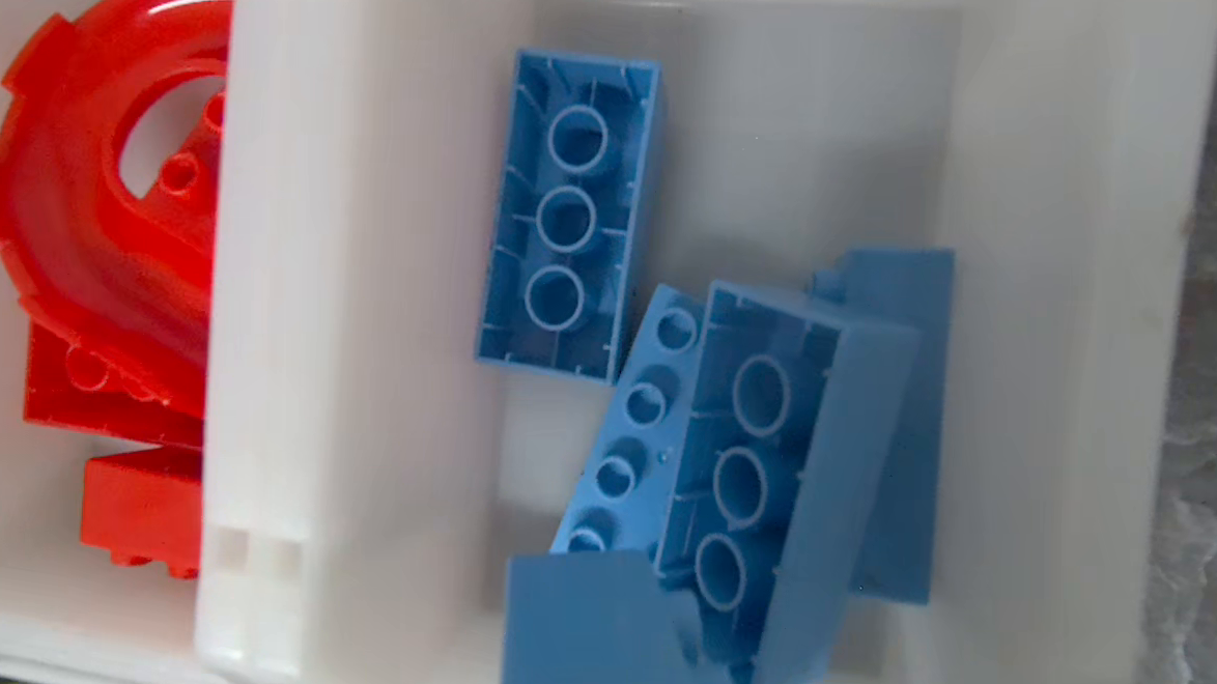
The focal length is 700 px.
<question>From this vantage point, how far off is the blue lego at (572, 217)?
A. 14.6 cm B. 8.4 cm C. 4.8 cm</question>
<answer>A</answer>
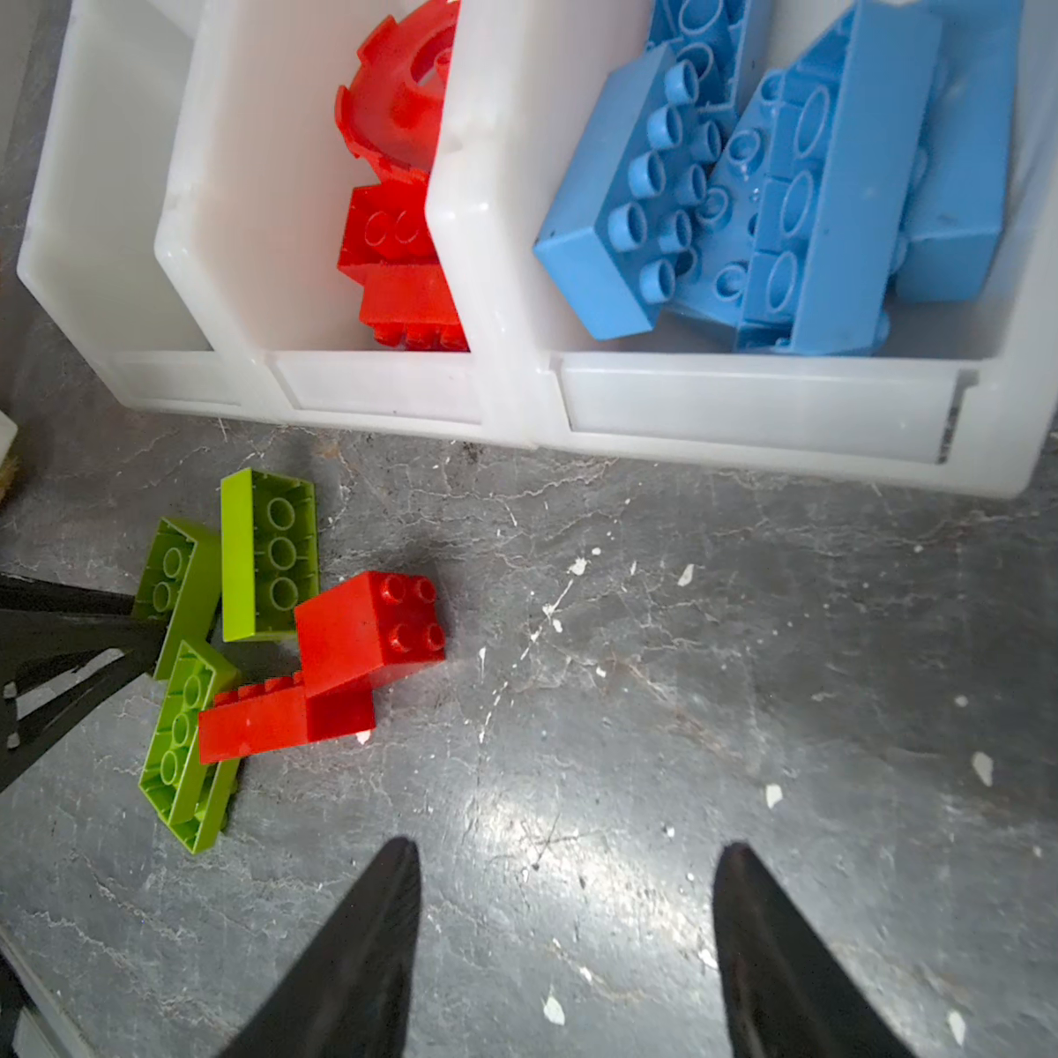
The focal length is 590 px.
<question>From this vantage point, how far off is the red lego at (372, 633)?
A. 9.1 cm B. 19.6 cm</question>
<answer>B</answer>
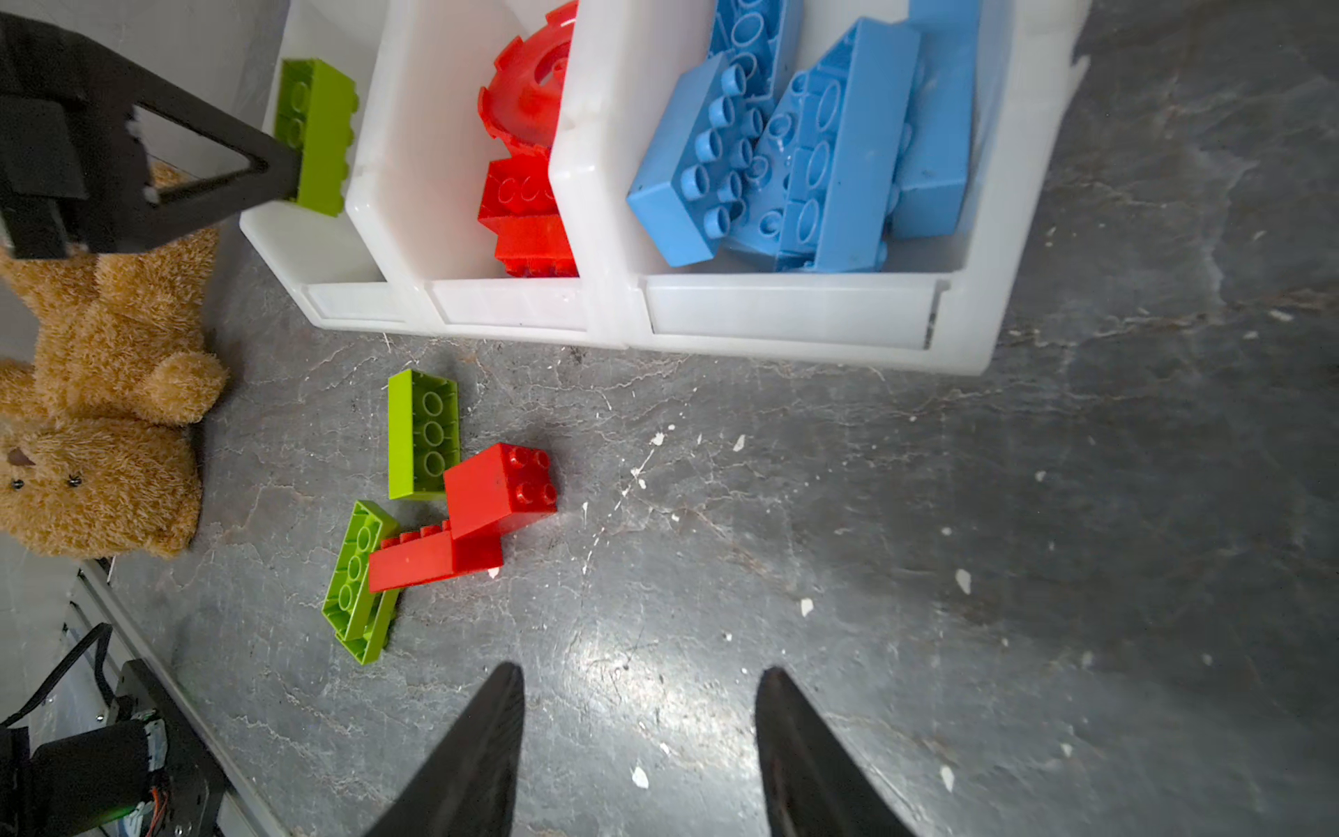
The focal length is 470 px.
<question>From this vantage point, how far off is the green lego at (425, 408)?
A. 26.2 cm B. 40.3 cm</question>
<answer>A</answer>
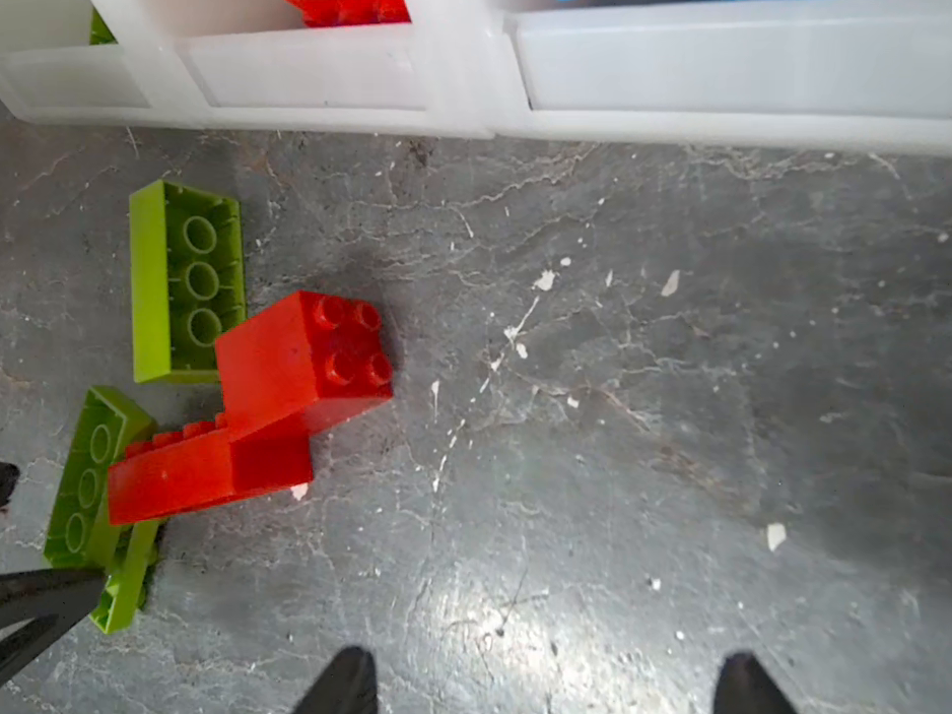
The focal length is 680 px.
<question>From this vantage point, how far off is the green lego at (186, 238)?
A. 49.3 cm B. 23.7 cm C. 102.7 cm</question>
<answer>B</answer>
